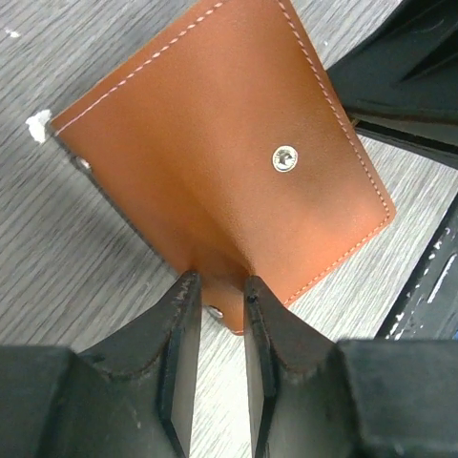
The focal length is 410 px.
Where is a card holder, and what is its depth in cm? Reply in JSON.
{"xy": [211, 134], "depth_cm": 12.3}
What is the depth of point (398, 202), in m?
0.228
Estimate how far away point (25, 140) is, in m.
0.128
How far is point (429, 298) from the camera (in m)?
0.252
